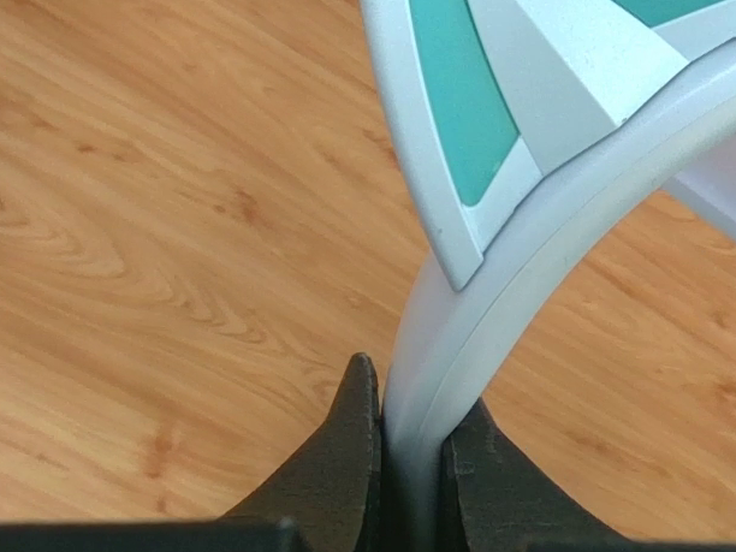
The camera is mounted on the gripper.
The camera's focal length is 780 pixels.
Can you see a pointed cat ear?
yes
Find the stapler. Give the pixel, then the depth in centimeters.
I don't see a stapler.
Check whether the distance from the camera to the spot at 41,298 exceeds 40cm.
yes
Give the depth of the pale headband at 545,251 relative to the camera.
That's 9.0cm.
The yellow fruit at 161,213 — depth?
I don't see any yellow fruit in this image.
